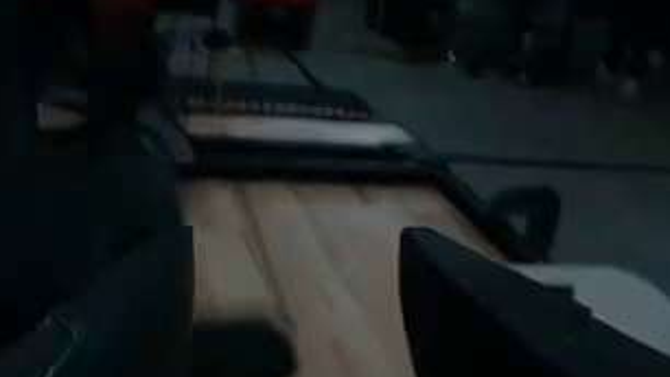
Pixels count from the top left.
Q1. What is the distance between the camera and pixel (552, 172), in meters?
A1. 3.342 meters.

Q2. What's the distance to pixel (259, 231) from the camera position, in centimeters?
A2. 64.9 centimeters.

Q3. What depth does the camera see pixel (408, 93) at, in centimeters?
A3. 397.1 centimeters.

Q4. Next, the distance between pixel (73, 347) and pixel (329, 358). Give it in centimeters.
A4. 45.5 centimeters.

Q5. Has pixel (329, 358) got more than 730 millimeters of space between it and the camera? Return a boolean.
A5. False

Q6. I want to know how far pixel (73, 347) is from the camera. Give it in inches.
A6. 2.6 inches.

